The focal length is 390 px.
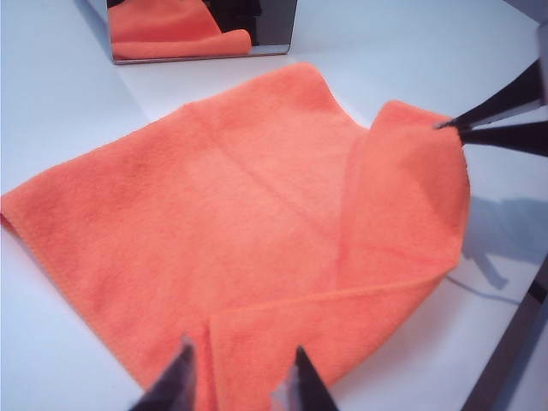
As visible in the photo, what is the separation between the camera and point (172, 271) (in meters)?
0.23

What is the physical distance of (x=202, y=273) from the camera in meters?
0.24

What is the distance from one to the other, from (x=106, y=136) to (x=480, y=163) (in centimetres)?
38.0

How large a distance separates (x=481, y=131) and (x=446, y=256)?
90 millimetres

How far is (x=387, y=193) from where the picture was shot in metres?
0.30

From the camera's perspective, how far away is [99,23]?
0.37 metres

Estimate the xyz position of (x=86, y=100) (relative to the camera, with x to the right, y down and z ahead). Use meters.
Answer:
(-0.150, -0.081, 0.300)

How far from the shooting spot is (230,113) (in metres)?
0.34

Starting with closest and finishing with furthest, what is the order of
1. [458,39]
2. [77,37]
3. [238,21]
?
1. [77,37]
2. [238,21]
3. [458,39]

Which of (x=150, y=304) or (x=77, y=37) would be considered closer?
(x=150, y=304)

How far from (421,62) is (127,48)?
0.40 meters

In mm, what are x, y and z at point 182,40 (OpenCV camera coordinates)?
(-88, -149, 351)

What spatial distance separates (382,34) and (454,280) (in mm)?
401

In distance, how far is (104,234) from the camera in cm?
23.6

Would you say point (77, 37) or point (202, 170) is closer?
point (202, 170)

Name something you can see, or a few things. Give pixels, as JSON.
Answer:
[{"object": "mirror", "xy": [201, 29]}]

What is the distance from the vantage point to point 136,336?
207 millimetres

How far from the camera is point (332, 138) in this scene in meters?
0.37
